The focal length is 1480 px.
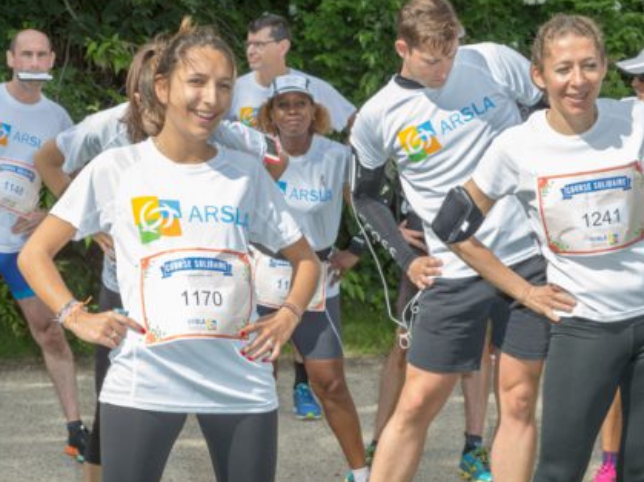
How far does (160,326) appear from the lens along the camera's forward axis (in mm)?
4174

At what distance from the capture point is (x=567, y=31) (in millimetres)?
4848

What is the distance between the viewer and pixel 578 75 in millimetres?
4771

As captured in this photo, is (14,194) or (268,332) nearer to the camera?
(268,332)

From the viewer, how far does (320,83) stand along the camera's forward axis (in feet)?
27.4

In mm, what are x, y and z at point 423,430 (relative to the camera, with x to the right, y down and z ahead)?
(398, 747, 5874)

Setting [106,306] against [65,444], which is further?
[65,444]

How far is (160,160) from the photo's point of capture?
14.2 ft

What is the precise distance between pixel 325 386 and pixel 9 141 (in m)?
2.50

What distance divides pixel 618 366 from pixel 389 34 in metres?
7.13

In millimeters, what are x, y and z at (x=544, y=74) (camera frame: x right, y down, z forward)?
(730, -548, 4890)

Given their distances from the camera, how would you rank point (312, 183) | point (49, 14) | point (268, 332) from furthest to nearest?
1. point (49, 14)
2. point (312, 183)
3. point (268, 332)

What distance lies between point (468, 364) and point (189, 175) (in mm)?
2028

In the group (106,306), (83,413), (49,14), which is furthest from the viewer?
(49,14)

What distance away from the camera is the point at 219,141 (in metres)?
4.80

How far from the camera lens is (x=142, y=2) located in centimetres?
1133

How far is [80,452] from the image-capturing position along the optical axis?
767 cm

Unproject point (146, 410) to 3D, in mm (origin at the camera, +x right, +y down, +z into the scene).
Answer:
(-498, 483, 4186)

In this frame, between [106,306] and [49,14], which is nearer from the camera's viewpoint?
[106,306]

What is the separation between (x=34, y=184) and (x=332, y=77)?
14.3ft

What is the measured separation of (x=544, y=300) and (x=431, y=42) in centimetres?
142

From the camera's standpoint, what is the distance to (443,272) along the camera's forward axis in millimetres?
5922

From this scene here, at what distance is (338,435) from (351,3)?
221 inches
